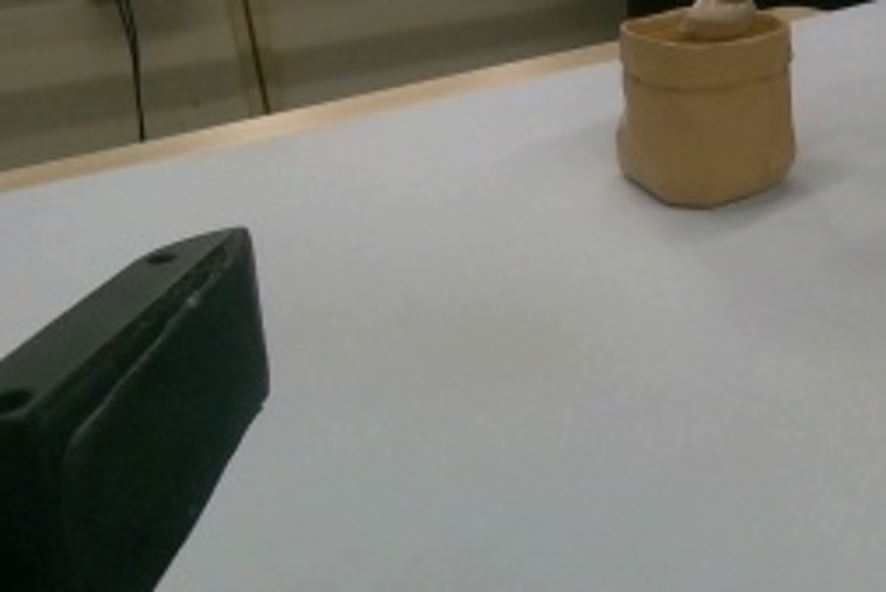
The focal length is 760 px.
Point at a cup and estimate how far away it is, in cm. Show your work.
Pixel: (709, 103)
Endpoints: (625, 108), (793, 108)
Size in pixels = 793 - 625 = 168 px
Actual size: about 7.7 cm
Distance from the camera = focal length * actual size / size in pixels = 760 * 7.7 / 168 = 34.8 cm
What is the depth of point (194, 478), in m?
0.074
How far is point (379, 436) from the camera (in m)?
0.226
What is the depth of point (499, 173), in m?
0.389
